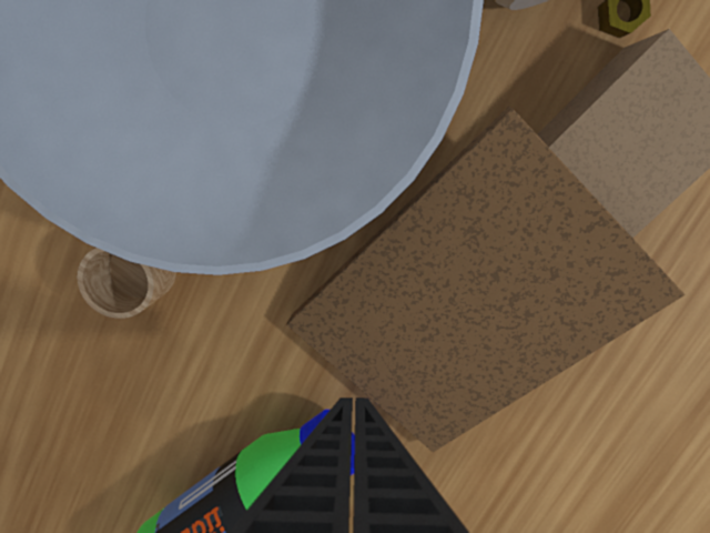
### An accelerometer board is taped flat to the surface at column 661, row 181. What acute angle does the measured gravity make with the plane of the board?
90 deg

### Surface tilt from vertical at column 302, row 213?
38 deg

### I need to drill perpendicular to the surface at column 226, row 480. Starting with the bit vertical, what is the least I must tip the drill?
66 deg

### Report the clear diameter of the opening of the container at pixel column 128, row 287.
2.7 cm

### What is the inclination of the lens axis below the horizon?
77 deg

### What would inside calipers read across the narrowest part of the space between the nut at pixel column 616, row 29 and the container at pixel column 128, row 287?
20.8 cm

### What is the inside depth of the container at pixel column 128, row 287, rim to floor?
2.1 cm

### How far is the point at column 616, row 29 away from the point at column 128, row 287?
23.4 cm

